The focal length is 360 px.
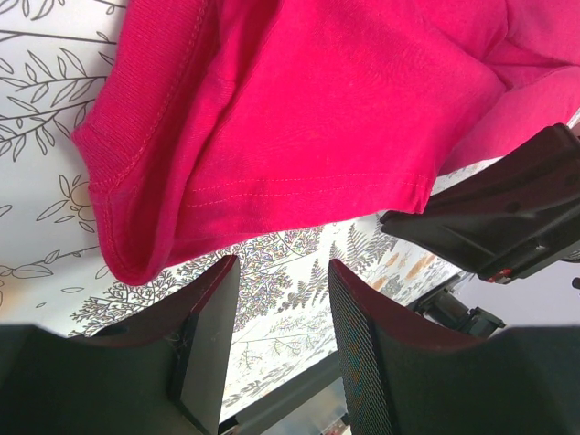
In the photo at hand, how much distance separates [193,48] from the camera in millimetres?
104

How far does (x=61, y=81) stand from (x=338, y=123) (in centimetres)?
10.5

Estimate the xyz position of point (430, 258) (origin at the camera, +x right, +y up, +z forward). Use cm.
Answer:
(19.6, -5.7, 50.3)

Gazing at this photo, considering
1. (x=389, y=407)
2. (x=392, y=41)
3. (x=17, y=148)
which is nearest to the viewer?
(x=389, y=407)

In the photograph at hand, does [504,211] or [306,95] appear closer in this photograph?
[306,95]

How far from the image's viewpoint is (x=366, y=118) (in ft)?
0.555

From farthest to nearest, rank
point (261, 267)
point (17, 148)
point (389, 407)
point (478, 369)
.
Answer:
point (261, 267)
point (17, 148)
point (389, 407)
point (478, 369)

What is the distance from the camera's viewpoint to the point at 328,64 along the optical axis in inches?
5.14

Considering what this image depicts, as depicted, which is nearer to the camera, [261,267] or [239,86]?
[239,86]

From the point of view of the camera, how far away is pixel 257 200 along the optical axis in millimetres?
150

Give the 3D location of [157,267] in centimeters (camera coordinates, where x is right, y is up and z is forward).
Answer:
(-4.8, -1.8, 12.9)

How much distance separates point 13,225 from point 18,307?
0.119 feet

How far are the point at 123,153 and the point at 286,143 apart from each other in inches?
2.48

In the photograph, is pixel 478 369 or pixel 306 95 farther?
pixel 306 95

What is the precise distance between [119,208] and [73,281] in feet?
0.131

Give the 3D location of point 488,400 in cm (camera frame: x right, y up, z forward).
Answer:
(2.1, -1.9, 3.7)

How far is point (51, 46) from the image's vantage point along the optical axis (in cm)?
8.7

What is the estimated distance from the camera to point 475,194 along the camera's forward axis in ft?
0.789

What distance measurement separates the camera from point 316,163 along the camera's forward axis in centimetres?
16.3

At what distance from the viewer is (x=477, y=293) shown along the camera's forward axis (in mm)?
954

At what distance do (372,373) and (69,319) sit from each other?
0.127m

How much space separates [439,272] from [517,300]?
1.389 feet

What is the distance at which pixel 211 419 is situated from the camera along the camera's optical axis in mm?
99
